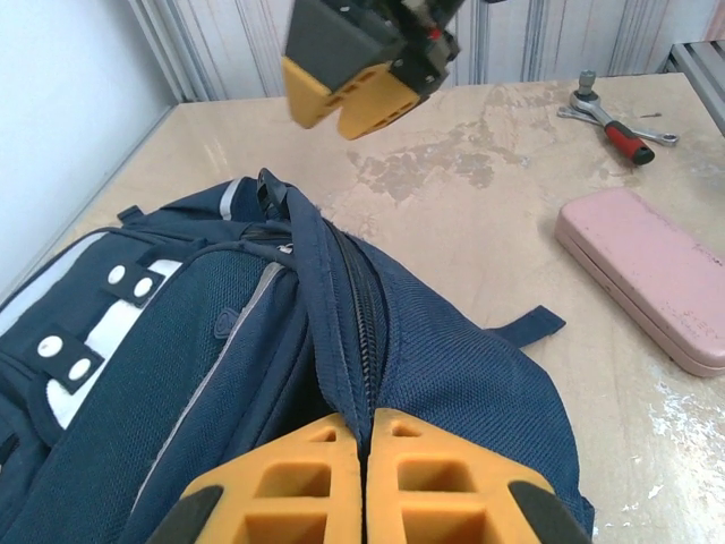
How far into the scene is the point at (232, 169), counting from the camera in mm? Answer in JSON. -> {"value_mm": 548}
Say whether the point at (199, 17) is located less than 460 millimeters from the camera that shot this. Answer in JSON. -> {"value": false}
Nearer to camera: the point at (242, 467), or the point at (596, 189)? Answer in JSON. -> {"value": "point at (242, 467)"}
